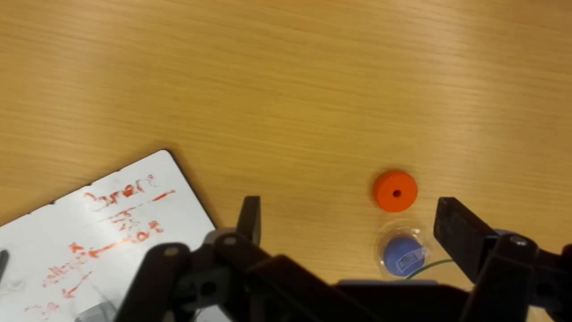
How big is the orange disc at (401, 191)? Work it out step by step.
Real size ≈ 3.7 cm
Opposite edges: (374, 191), (417, 191)
Size in the image = 417 - 374 = 43 px
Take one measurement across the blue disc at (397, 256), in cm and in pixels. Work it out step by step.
Real size ≈ 3.7 cm
Opposite edges: (383, 260), (423, 251)
Size in the image = sqrt((423 - 383)^2 + (260 - 251)^2) = 41 px
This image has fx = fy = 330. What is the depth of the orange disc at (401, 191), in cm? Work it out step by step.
Depth = focal length * real size / size in the image = 330 * 3.7 / 43 = 28.4 cm
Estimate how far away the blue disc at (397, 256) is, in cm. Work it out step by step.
Depth = focal length * real size / size in the image = 330 * 3.7 / 41 = 29.8 cm
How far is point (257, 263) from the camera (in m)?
0.096
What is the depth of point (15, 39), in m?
0.237
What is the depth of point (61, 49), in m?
0.241
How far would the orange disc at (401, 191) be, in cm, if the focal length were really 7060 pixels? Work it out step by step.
Depth = focal length * real size / size in the image = 7060 * 3.7 / 43 = 607.5 cm
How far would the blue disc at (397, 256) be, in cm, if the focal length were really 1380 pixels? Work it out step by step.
Depth = focal length * real size / size in the image = 1380 * 3.7 / 41 = 124.5 cm
